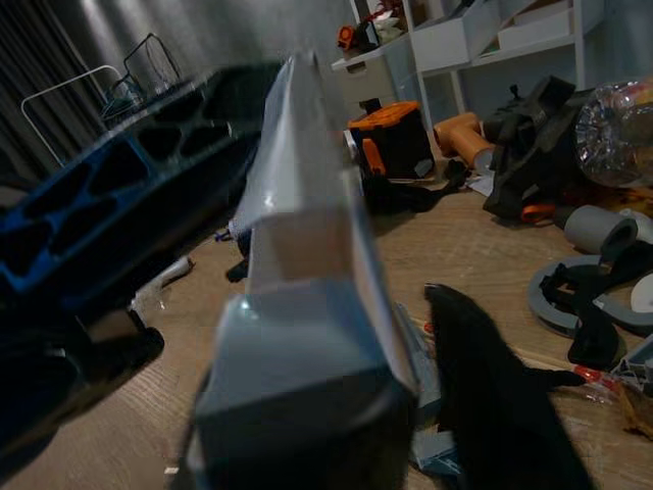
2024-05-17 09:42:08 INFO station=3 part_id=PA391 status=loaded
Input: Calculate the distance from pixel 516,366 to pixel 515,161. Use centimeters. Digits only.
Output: 34.1
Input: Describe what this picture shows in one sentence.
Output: A pale, blurry angular object is close to the camera beside a dark blue gripper part with cut-out holes, with a cluttered brown surface, pipe fittings, a clear plastic bottle and white shelves behind.
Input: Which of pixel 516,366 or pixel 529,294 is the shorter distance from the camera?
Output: pixel 516,366
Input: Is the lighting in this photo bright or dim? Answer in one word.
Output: Dim
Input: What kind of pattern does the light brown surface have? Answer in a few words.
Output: A wood-grain pattern
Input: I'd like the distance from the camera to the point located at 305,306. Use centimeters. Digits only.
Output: 6.2
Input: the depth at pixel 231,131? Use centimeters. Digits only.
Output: 7.5
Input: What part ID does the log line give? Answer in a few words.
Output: PA391
